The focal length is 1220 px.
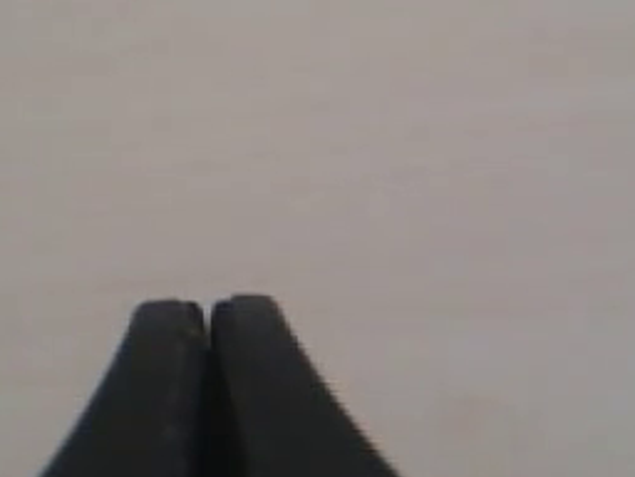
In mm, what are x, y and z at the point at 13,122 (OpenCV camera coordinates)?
(-101, -38, 401)

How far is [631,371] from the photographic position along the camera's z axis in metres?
0.316

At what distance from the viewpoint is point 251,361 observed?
10.3 cm

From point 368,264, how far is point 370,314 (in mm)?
17

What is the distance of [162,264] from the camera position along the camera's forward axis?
13.91 inches

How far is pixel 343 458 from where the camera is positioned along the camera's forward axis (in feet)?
0.295

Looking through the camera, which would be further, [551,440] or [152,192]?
[152,192]

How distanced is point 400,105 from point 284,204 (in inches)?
2.10

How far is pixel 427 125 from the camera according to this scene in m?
0.380

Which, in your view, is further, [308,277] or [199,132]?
[199,132]

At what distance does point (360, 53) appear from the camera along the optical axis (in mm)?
407

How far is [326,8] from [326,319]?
136 mm

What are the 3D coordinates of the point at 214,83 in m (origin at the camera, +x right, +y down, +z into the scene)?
(-0.034, -0.051, 0.404)

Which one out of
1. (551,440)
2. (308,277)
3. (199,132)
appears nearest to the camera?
(551,440)

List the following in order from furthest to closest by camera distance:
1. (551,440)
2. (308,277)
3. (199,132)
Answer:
(199,132)
(308,277)
(551,440)

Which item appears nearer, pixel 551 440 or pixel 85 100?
pixel 551 440

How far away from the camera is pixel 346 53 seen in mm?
407

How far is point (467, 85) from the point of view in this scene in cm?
39.0

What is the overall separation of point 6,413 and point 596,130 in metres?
0.187

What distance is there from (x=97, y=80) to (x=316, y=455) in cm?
33.7

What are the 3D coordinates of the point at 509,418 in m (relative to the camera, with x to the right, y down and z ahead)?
(0.045, 0.042, 0.311)

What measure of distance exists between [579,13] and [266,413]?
0.337m

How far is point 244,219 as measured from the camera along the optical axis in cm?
36.1
